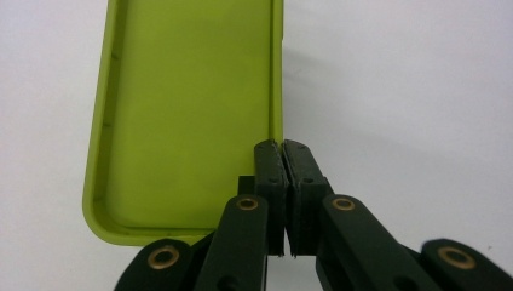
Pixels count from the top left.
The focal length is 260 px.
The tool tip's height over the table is 5.4 cm.
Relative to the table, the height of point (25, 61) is 0.0 cm.
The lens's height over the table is 16.4 cm.
